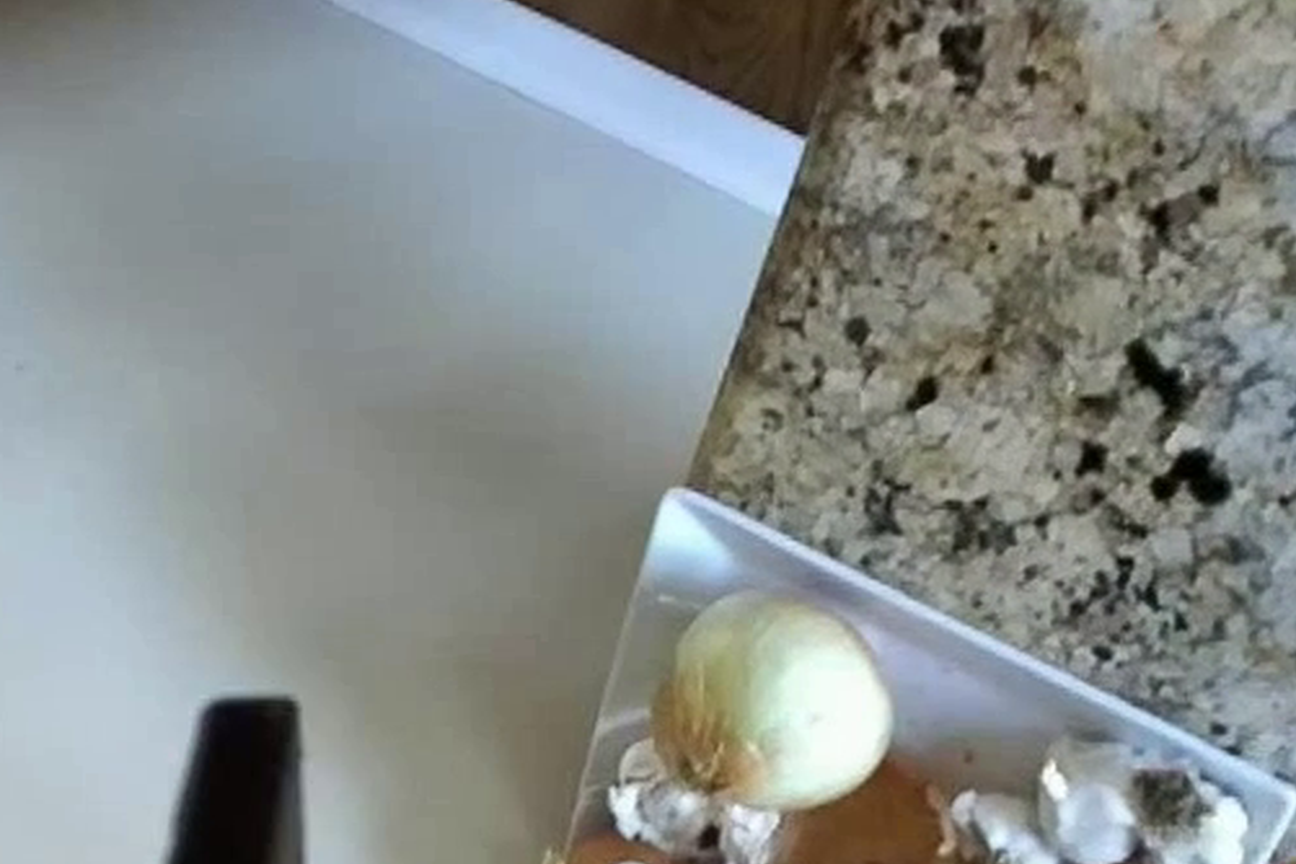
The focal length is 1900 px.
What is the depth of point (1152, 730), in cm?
72.7
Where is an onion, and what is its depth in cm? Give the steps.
Location: (774, 712)
Edges: (676, 665), (885, 748)
Apparent size = √((885 - 676)² + (748 - 665)²) = 225 px
True size ≈ 9.0 cm
Distance = focal length · true size / apparent size = 1900 · 9.0 / 225 = 76.0 cm
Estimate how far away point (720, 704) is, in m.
0.758
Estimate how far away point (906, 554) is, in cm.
78.1
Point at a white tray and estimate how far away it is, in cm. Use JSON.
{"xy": [992, 704], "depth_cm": 76.3}
